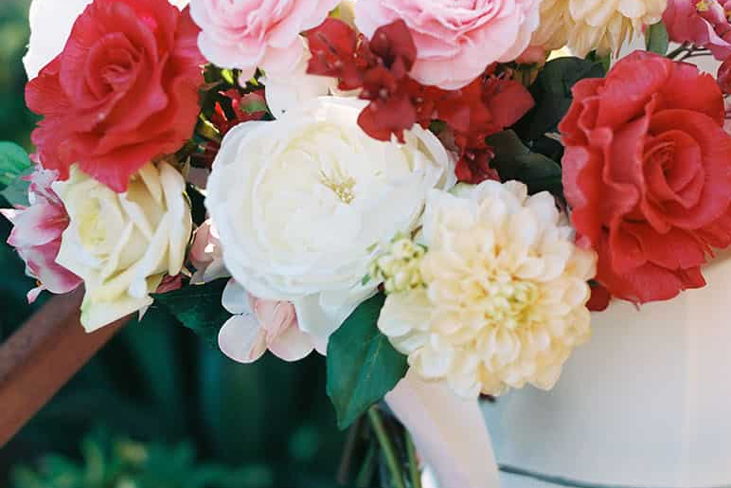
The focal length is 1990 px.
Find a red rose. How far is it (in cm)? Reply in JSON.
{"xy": [650, 173], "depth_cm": 103.3}
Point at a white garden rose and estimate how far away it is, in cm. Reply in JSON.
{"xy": [318, 207], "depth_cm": 104.7}
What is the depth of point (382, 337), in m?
1.07
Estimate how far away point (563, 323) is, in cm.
104.8
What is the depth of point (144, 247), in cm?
107.4
